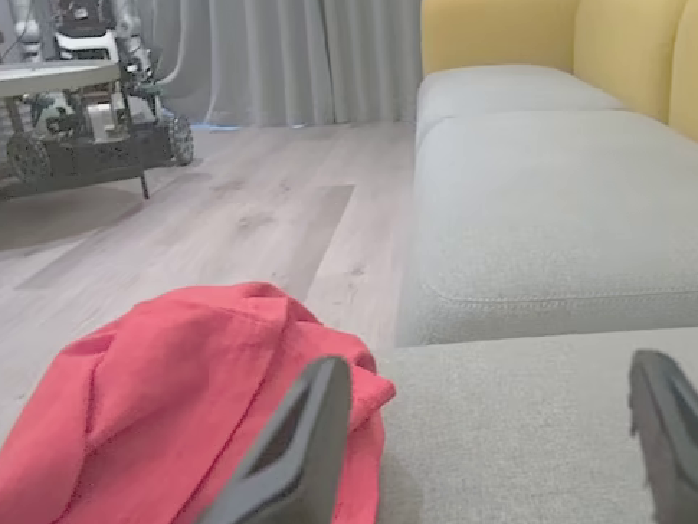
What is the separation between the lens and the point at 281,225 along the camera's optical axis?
2.16 metres

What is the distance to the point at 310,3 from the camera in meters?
3.78

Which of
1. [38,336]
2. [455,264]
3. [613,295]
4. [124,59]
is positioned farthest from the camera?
[124,59]

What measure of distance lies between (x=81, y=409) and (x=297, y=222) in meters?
1.92

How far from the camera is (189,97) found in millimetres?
4024

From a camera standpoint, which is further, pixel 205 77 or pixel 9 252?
pixel 205 77

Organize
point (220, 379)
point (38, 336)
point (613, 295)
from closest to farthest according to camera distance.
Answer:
point (220, 379)
point (613, 295)
point (38, 336)

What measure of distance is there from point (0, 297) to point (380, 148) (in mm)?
1764

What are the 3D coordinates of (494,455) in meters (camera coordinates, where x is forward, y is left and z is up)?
(0.373, -0.079, -0.106)

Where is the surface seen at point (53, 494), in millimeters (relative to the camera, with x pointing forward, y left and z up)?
(254, 99, -79)

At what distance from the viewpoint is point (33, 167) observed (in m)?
2.91

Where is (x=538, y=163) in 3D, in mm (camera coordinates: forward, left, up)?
(1057, -291, 153)

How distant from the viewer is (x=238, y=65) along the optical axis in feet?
12.91

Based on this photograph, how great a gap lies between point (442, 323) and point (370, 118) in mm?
3377

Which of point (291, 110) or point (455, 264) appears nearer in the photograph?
point (455, 264)

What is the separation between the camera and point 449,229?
34.01 inches

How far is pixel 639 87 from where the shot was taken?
1.82 metres

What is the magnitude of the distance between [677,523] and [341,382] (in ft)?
0.16

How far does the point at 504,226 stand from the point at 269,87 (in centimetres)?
329.9

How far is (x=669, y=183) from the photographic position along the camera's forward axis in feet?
2.93

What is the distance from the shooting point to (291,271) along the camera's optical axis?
5.874 ft

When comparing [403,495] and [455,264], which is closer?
[403,495]
